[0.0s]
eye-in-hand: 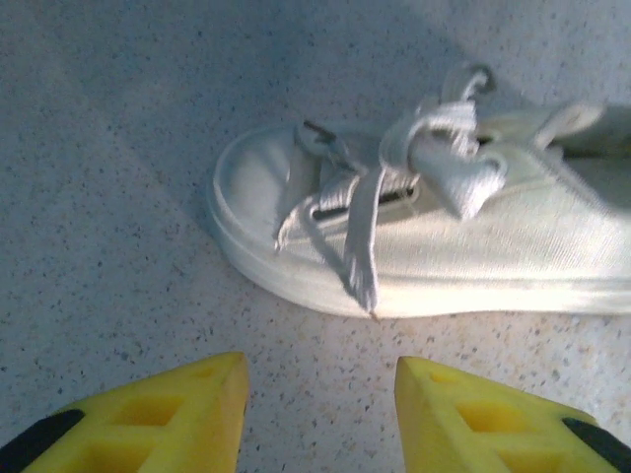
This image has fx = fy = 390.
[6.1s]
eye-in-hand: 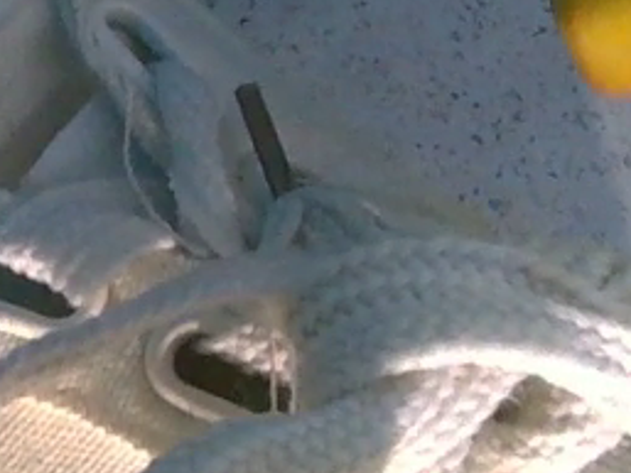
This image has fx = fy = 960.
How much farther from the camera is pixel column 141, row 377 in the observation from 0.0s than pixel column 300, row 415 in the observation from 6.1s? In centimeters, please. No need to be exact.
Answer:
13 centimetres
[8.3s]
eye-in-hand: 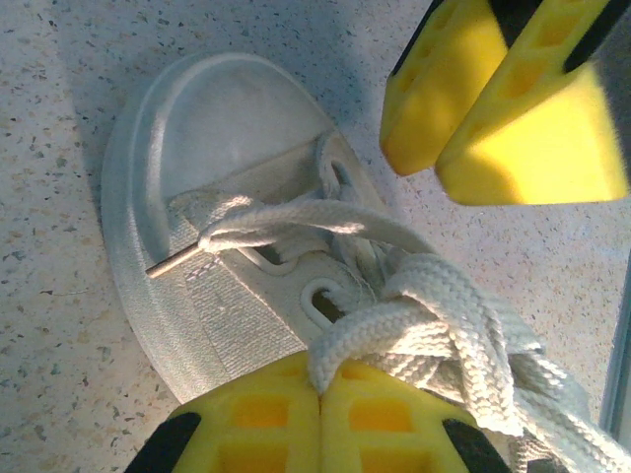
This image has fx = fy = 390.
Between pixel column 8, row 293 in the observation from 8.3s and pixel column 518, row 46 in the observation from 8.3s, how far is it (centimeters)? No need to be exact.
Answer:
16 centimetres
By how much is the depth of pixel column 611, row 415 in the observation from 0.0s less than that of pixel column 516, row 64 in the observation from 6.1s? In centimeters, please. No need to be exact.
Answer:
7 centimetres
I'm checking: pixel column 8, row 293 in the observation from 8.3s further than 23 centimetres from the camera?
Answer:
nope
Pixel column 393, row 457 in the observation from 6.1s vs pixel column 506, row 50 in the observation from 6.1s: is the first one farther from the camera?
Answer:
nope
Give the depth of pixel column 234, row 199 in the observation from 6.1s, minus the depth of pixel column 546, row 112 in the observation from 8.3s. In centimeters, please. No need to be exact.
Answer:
3 centimetres
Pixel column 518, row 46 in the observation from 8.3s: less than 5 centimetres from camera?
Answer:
nope
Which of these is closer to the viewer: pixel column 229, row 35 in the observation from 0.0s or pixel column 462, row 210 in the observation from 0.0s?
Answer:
pixel column 462, row 210 in the observation from 0.0s
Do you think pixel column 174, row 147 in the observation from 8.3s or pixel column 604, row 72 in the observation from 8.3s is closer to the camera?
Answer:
pixel column 604, row 72 in the observation from 8.3s
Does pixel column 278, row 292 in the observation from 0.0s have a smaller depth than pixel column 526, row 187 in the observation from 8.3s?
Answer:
nope
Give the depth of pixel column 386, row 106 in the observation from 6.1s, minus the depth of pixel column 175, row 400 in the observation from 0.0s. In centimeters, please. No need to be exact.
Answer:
15 centimetres
